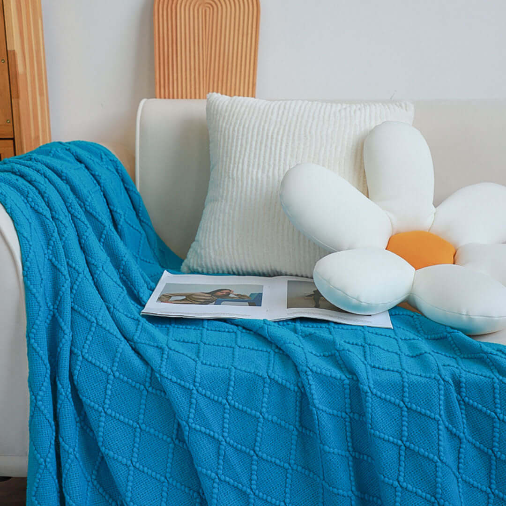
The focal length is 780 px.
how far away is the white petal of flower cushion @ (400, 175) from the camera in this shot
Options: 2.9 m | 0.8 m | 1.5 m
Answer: 1.5 m
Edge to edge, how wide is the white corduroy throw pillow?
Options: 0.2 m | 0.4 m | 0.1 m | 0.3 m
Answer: 0.4 m
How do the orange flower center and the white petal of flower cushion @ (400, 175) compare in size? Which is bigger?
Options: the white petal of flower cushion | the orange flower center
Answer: the white petal of flower cushion
